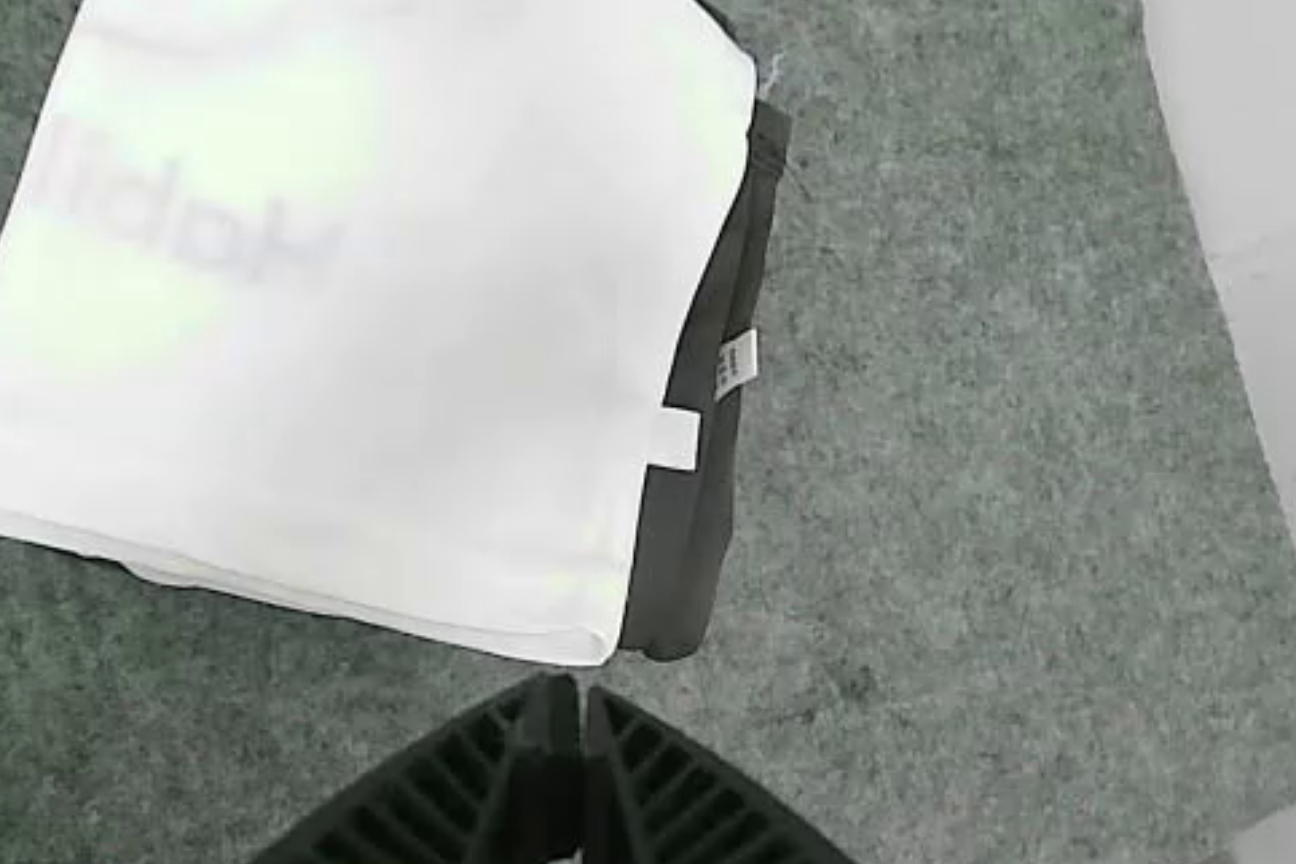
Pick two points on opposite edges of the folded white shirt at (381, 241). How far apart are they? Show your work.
Real size ≈ 16.1 cm
Endpoints: (26, 164), (752, 323)
Apparent size = √((752 − 26)² + (323 − 164)²) = 743 px
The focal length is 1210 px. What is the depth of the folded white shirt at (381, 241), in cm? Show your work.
Distance from the camera = focal length × real size / apparent size = 1210 × 16.1 / 743 = 26.2 cm
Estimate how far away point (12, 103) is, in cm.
29.2
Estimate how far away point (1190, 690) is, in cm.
42.7
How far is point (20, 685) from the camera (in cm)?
28.3
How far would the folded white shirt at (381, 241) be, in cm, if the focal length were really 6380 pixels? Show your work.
Distance from the camera = focal length × real size / apparent size = 6380 × 16.1 / 743 = 138.2 cm
